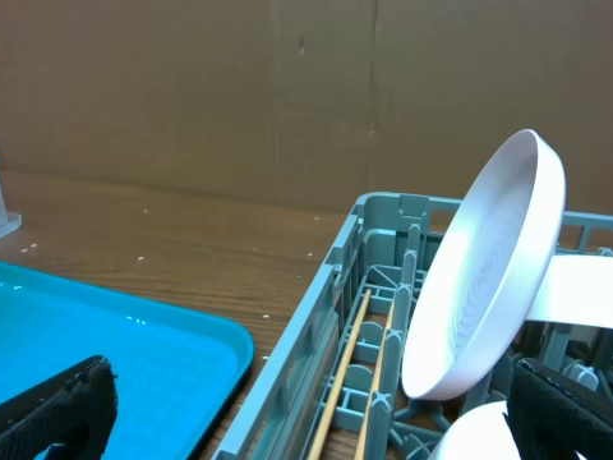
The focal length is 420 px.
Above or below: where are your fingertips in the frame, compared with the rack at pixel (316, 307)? below
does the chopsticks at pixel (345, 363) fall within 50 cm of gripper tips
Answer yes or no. yes
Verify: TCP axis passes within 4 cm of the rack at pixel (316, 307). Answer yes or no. no
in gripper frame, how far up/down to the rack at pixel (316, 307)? down by 9 cm
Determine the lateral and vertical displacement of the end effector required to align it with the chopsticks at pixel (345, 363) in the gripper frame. right by 3 cm, down by 16 cm
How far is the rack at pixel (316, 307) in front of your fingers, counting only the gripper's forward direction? 15 cm
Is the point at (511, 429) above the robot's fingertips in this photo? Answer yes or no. no
